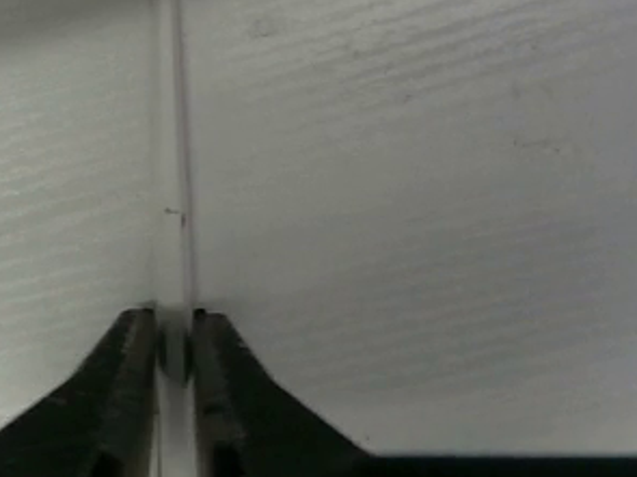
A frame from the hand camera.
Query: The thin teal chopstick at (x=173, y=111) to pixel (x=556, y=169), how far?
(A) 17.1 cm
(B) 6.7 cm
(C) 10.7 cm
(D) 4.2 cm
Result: B
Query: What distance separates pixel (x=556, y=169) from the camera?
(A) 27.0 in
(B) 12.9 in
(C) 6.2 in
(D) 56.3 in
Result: C
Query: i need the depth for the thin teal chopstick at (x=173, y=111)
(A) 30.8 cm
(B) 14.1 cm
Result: B
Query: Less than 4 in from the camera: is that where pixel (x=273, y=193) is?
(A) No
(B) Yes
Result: A
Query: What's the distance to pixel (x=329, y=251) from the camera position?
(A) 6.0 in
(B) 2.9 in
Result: A
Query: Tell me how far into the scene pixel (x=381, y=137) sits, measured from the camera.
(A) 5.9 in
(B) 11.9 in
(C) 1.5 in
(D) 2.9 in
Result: A
